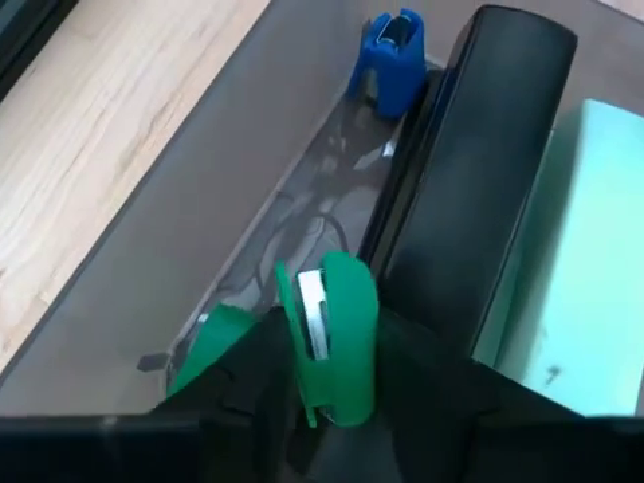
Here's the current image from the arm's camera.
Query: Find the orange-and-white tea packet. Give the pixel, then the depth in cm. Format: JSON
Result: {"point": null, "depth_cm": null}
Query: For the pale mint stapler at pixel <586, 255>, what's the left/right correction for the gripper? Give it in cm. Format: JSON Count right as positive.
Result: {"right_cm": 6.7}
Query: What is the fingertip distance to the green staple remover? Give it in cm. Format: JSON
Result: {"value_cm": 1.6}
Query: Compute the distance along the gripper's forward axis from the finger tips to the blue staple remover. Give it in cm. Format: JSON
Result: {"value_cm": 5.8}
